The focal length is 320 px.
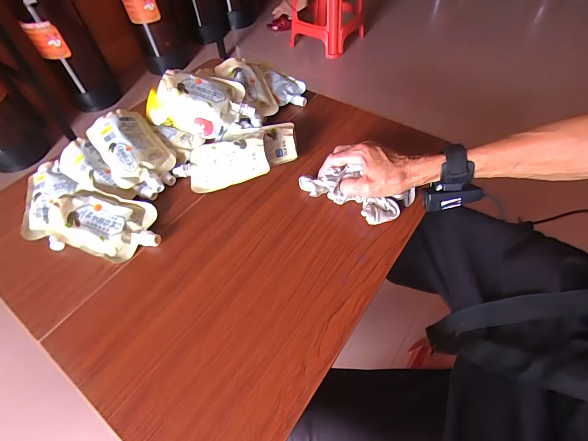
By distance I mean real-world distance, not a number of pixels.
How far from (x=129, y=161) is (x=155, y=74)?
5.462 feet

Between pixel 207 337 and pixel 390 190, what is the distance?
283 mm

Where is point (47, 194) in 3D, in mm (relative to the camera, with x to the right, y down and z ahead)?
(-365, -38, 478)

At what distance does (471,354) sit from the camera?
0.384 meters

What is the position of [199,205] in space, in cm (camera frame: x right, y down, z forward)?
(-14.1, -2.3, 48.1)

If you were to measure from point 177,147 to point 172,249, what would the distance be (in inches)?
7.54

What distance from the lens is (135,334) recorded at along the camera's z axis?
0.367 m

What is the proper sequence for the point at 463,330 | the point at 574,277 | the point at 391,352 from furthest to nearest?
the point at 391,352
the point at 463,330
the point at 574,277

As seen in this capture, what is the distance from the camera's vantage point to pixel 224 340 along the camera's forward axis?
362mm

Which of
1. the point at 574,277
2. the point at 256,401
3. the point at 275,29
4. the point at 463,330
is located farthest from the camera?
the point at 275,29

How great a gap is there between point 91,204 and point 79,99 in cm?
148.4

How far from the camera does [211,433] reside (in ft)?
1.006

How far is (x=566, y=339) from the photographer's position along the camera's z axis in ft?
1.185

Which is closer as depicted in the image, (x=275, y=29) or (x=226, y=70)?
(x=226, y=70)

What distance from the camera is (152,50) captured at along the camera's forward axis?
175.6 centimetres

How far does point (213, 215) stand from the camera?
47.2 centimetres

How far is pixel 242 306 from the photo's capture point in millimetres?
382

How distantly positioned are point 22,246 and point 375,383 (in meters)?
0.512

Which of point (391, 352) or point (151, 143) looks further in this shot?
point (391, 352)

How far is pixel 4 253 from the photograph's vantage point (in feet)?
1.475

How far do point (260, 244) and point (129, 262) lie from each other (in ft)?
0.570

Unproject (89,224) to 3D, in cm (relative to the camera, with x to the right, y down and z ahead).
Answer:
(-27.9, 0.5, 44.0)

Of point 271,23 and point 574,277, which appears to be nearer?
point 574,277
